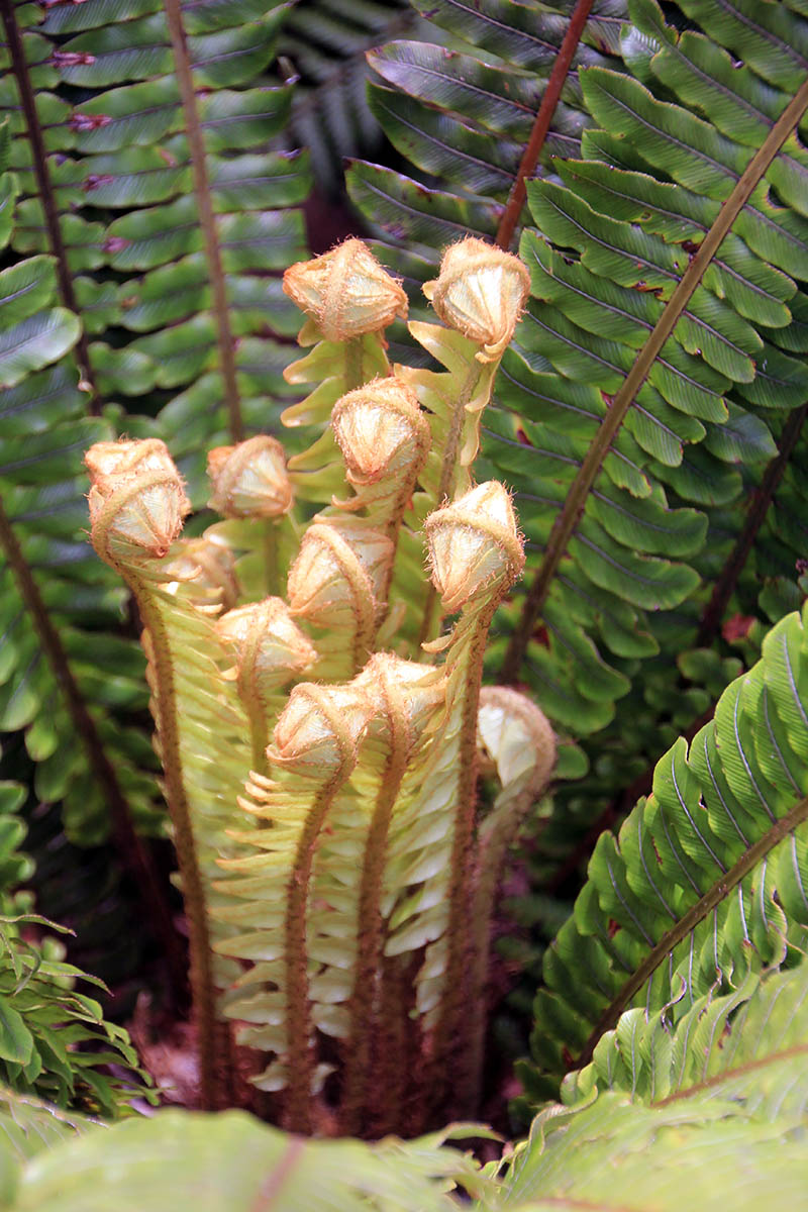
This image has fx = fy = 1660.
(1) Let me check the distance from the point at (215,284) to the reddish brown stalk located at (463,878). Round it.
Solution: 0.30 m
(2) Let me check the distance from the pale green stem located at (182,842) to the point at (220,220). Round it.
Solution: 0.29 m
(3) Let me check the distance from the point at (569,505) to the point at (619,81). Round it.
Solution: 0.18 m
(4) the depth at the pale green stem located at (182,842)? Round it.
Solution: 0.63 m
(5) Identify whichever of the point at (619,81) and the point at (215,284) lies farther from the camera.
Solution: the point at (215,284)
(6) Is the distance from the camera to the reddish brown stalk located at (463,878) smaller than the distance from the camera to the point at (220,220)? (Y/N)
Solution: Y
(7) What depth would a depth sensor at the camera report for the point at (569,505)? Round it.
Solution: 0.72 m
